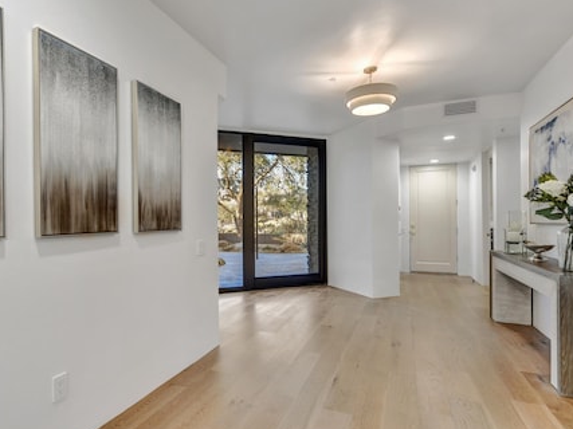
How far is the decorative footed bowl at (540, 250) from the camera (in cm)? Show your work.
Endpoints: (524, 245), (554, 248)
Actual size ≈ 25.4 cm
Size in the image = sqrt((554 - 524)^2 + (248 - 245)^2) = 30 px
Focal length ≈ 370 px
Depth = focal length * actual size / size in the image = 370 * 25.4 / 30 = 313.3 cm
